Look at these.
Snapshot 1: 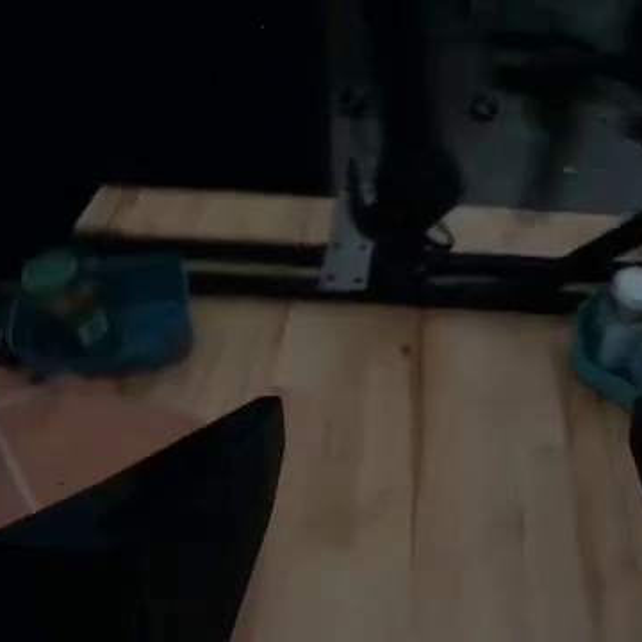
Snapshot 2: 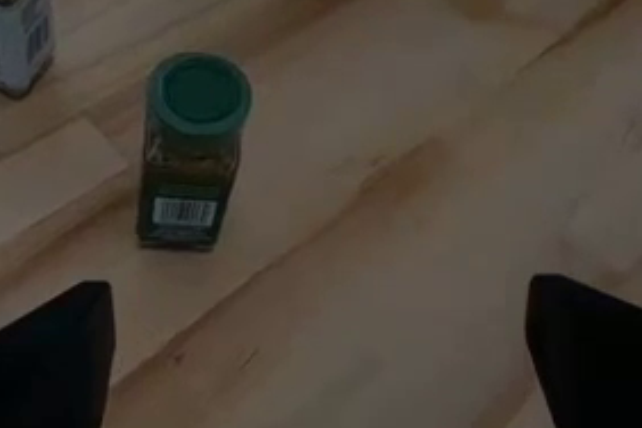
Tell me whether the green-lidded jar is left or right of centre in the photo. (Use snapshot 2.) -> Left
